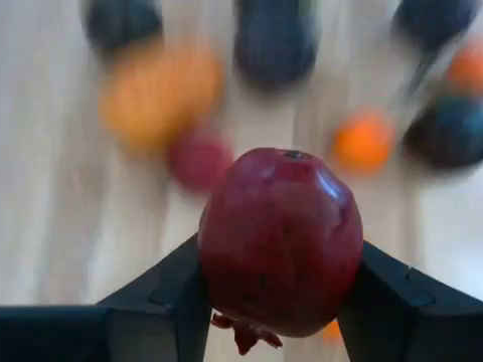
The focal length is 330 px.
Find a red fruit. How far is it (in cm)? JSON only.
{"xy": [200, 157], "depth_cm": 20.9}
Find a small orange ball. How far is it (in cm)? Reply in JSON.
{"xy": [364, 140], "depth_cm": 24.1}
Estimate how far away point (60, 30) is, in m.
0.266
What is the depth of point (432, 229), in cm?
26.1
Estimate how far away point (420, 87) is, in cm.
29.5
